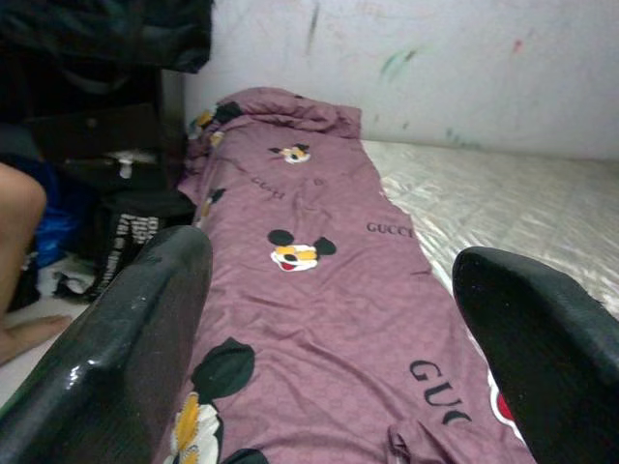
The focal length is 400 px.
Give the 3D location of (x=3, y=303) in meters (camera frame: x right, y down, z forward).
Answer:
(-0.643, 0.152, 0.815)

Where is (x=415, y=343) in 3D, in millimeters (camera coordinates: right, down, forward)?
(158, 173, 597)

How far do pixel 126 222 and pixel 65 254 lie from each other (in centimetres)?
33.8

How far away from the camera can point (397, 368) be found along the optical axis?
1.807 ft

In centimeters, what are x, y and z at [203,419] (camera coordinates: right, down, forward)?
(-13.4, 23.4, 48.2)

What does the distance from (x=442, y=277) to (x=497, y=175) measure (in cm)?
73.7

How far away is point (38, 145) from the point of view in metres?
0.935

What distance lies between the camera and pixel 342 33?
4.176 ft

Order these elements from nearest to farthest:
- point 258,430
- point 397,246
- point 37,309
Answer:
point 258,430 → point 397,246 → point 37,309

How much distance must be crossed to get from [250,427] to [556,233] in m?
0.942

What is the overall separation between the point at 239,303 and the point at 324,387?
19.5 centimetres

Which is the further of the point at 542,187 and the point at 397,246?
the point at 542,187

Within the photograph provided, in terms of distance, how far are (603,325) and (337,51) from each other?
1378 millimetres

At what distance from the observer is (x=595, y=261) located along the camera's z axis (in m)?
0.918

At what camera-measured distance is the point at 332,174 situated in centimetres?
106.2

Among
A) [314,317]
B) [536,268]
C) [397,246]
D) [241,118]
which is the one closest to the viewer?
[536,268]

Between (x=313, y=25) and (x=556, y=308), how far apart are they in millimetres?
1356

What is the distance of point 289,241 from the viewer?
2.597 feet

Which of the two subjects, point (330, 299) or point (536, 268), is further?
point (330, 299)

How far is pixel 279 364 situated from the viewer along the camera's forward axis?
526 mm

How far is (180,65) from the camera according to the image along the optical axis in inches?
35.51

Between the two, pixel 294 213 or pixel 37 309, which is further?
pixel 37 309

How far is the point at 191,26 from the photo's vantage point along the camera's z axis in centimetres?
87.4
